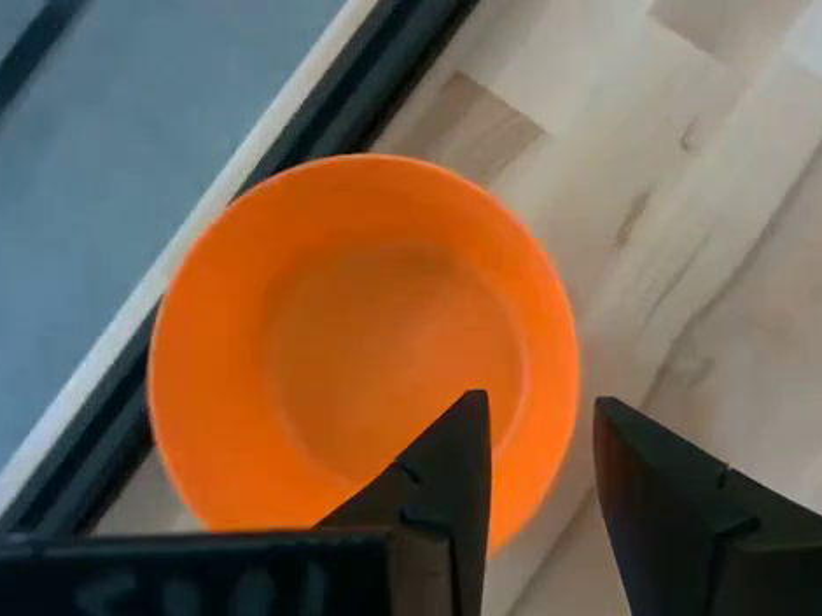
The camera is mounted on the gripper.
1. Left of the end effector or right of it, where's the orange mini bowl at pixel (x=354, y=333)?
left
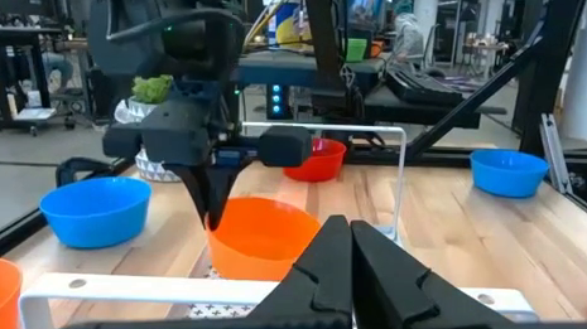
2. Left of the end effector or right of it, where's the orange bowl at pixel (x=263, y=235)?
left
